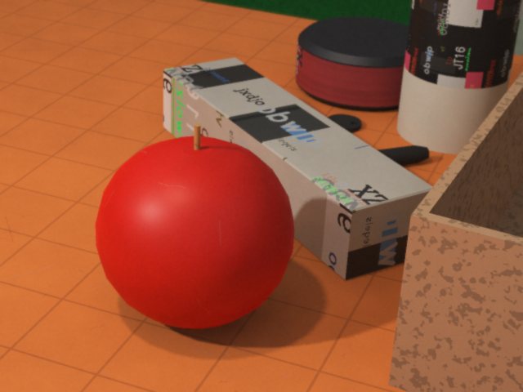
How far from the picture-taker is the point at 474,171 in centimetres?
41.6

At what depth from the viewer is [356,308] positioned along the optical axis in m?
0.438

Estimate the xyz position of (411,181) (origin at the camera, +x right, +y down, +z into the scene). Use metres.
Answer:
(0.068, -0.007, 0.465)

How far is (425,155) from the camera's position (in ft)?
1.842

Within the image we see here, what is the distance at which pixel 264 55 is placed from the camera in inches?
27.69

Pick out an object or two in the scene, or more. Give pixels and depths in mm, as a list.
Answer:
- can [352, 62]: 609 mm

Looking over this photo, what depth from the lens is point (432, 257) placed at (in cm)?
36.0

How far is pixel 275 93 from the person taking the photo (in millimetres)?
550

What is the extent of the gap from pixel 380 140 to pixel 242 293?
0.226 m

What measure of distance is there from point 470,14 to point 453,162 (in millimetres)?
169

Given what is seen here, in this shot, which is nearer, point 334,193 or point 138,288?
point 138,288

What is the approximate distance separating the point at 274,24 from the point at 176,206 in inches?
16.15

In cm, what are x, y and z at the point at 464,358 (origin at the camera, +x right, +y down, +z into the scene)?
(7.4, 5.9, 37.2)

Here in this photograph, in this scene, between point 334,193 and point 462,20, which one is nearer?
point 334,193

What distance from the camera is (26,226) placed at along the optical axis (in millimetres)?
485

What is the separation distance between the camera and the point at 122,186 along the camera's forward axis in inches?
15.43

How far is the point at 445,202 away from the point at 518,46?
238.5 centimetres

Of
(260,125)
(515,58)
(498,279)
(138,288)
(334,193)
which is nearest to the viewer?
(498,279)
